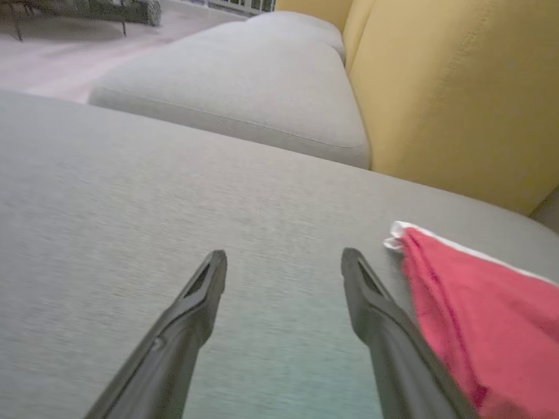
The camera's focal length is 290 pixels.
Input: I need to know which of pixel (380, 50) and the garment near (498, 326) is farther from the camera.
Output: Looks like pixel (380, 50).
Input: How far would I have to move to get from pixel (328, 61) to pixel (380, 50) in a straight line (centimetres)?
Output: About 22.2 cm, straight-line.
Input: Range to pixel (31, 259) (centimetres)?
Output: I'd estimate 16.8 cm.
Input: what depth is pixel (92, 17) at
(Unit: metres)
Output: Pixel (92, 17) sits about 2.299 m away.
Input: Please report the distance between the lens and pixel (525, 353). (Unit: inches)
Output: Roughly 5.5 in from the viewpoint.
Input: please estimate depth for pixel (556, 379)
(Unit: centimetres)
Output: 13.4 cm from the camera.
